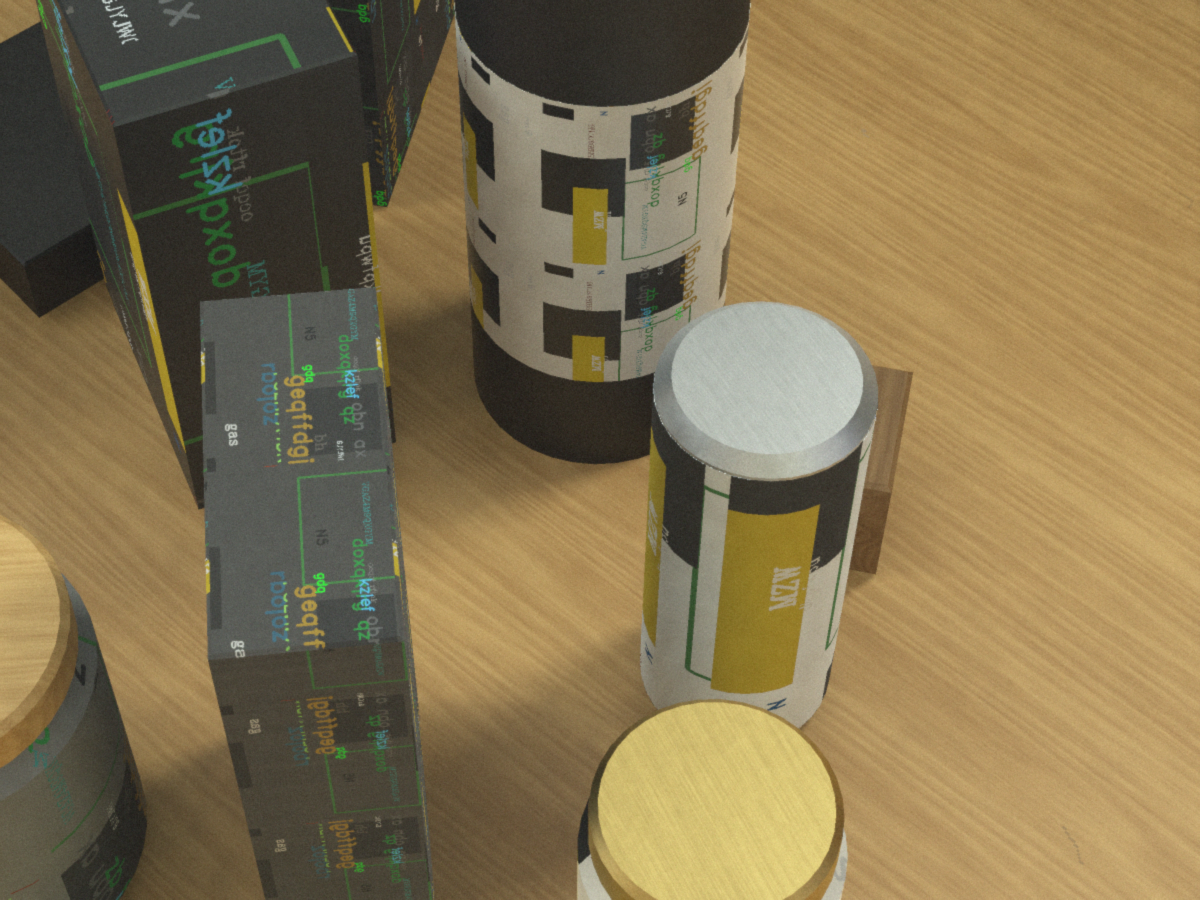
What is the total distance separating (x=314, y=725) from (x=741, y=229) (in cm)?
32.5

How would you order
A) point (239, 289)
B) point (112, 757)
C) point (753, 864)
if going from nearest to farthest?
point (753, 864) → point (112, 757) → point (239, 289)

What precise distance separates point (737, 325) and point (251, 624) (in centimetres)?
15.7

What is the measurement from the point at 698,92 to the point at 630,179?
0.098 feet

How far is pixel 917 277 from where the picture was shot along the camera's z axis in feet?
2.42

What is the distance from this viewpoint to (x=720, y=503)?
54.2 cm

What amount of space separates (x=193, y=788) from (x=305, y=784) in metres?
0.15

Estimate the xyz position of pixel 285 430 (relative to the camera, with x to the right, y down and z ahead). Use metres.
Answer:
(-0.065, -0.004, 0.477)

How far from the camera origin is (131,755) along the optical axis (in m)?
0.60

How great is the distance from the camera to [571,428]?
68.0cm

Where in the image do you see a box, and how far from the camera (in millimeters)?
(213, 170), 577 millimeters

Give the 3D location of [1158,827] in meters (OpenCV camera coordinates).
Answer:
(0.150, 0.102, 0.623)

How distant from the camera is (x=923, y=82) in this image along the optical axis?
79.0 cm

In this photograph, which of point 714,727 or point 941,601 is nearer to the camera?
point 714,727

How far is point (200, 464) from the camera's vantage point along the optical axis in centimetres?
66.4

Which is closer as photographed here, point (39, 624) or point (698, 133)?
point (39, 624)

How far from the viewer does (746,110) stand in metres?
0.78

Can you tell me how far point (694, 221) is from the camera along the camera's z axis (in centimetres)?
62.0
